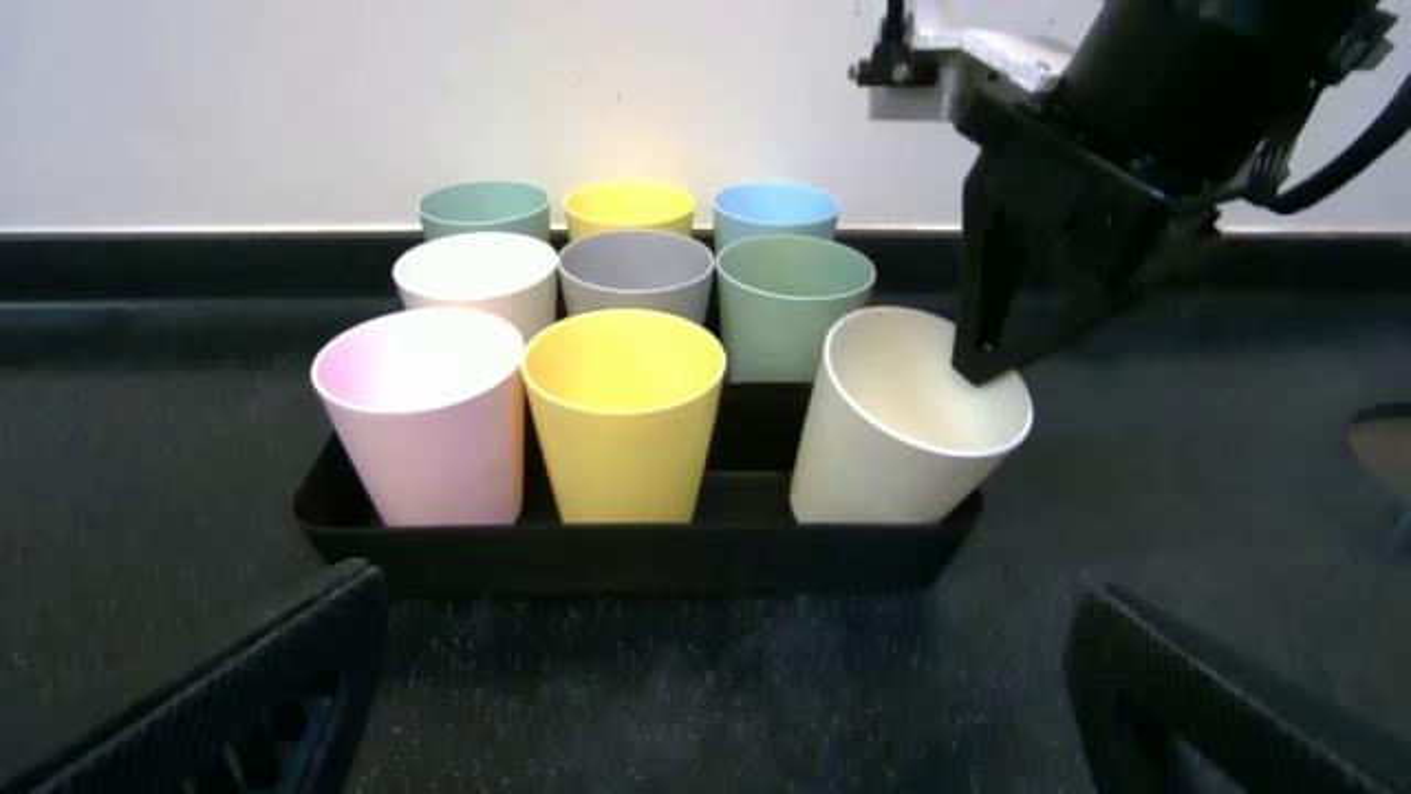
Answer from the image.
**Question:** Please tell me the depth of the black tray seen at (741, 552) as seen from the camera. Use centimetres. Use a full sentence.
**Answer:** In camera coordinates, the black tray seen at (741, 552) has a depth of 27.1 cm.

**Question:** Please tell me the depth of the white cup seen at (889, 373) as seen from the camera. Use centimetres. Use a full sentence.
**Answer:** In camera coordinates, the white cup seen at (889, 373) has a depth of 28.7 cm.

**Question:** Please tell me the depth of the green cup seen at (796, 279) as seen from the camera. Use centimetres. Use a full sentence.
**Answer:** In camera coordinates, the green cup seen at (796, 279) has a depth of 36.8 cm.

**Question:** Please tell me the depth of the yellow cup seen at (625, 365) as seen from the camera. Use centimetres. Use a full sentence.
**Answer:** In camera coordinates, the yellow cup seen at (625, 365) has a depth of 29.9 cm.

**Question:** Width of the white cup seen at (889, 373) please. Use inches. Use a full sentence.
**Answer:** The span of the white cup seen at (889, 373) from edge to edge is 2.8 in.

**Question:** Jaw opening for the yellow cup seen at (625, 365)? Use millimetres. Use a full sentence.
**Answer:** To grasp the yellow cup seen at (625, 365), the gripper must open about 65 mm.

